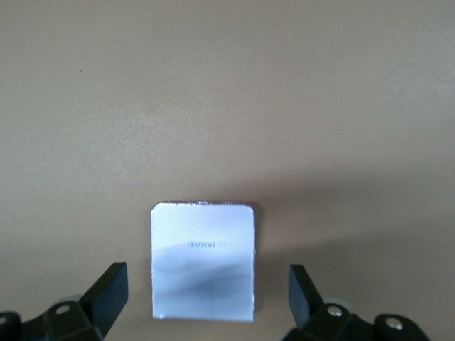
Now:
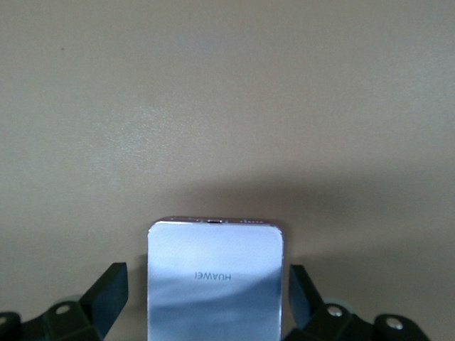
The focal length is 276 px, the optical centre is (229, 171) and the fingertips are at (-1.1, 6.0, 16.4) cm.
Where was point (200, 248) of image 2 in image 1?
[191, 223]
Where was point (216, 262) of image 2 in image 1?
[203, 234]
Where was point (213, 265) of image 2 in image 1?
[201, 236]
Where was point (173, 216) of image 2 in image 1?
[169, 199]
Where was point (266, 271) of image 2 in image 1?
[241, 239]
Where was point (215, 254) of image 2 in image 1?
[202, 228]
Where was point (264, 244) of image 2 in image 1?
[239, 219]
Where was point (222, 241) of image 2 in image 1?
[208, 217]
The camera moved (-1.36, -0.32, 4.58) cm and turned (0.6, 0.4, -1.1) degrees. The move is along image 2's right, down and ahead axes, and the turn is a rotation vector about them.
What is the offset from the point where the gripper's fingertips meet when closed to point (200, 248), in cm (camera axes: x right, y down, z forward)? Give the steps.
Match in image 1: (191, 223)
Lens distortion: small
Corrected for the turn = (191, 223) rotated by (-0.6, -0.4, 1.1) degrees = (188, 225)
Shift in y = 225 - 248 = -23 px
Pixels from centre = 225 - 171 = 54 px
Depth = (focal length * move down - pixels from centre * move ahead) / shift = (276 * (-0.32) - 54 * 4.58) / (-23) = (-88.32 - 247.32) / (-23) = -335.64 / (-23) = 14.6 cm
Right of the camera = (x - centre x) * depth / focal length = (200 - 229) * 14.6 / 276 = -1.5 cm
Down from the camera = (y - centre y) * depth / focal length = (248 - 171) * 14.6 / 276 = 4.1 cm
From the fingertips = (right, down, depth) - fingertips = (-1.5, 4.1, 14.6) - (-1.1, 6.0, 16.4) = (-0.4, -1.9, -1.8) cm
If I closed now, would that point be between the fingertips? no
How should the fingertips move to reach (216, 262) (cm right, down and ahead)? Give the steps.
Match in image 1: (203, 234)
Lens distortion: small
Corrected for the turn = (203, 234) rotated by (-0.6, -0.4, 1.1) degrees = (200, 237)
Shift in y = 237 - 262 = -25 px
Pixels from centre = 237 - 171 = 66 px
Depth = (focal length * move down - pixels from centre * move ahead) / shift = (276 * (-0.32) - 66 * 4.58) / (-25) = (-88.32 - 302.28) / (-25) = -390.6 / (-25) = 15.6 cm
Right of the camera = (x - centre x) * depth / focal length = (216 - 229) * 15.6 / 276 = -0.7 cm
Down from the camera = (y - centre y) * depth / focal length = (262 - 171) * 15.6 / 276 = 5.1 cm
From the fingertips = (right, down, depth) - fingertips = (-0.7, 5.1, 15.6) - (-1.1, 6.0, 16.4) = (0.4, -0.9, -0.8) cm
If I closed now, would that point be between the fingertips? yes
